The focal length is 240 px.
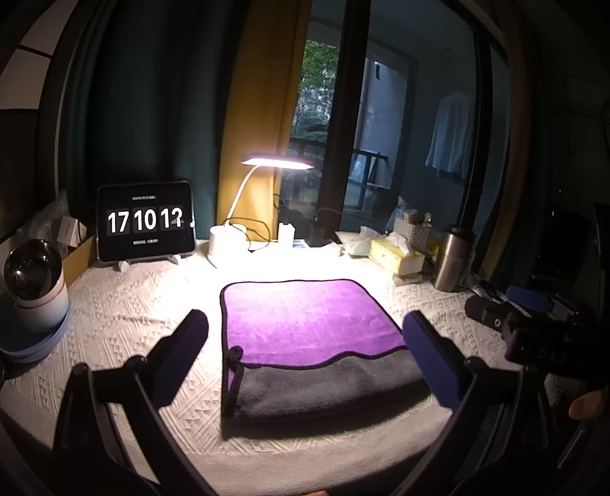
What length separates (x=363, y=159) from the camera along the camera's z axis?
237.6 centimetres

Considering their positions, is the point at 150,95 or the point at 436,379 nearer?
the point at 436,379

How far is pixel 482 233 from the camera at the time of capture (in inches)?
40.27

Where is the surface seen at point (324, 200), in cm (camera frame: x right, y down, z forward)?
(7.0, -15.3, 77.6)

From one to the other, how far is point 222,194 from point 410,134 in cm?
231.1

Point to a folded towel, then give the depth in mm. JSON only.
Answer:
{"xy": [305, 325], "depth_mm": 370}

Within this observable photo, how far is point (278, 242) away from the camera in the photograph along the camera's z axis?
60.9 cm

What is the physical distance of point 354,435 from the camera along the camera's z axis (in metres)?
0.20

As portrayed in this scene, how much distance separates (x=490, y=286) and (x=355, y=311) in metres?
0.46

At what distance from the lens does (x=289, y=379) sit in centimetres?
25.7

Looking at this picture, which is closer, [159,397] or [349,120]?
[159,397]

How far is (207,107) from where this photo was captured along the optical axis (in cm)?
44.1

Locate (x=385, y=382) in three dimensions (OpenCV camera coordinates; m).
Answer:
(0.104, 0.173, 0.247)

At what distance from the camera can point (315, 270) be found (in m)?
0.56

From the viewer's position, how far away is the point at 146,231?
1.476 feet

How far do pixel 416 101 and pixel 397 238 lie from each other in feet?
7.32

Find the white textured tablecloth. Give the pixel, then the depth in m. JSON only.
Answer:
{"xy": [126, 313], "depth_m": 0.296}

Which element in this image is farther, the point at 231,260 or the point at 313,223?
the point at 313,223

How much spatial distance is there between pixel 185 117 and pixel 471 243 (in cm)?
75.1
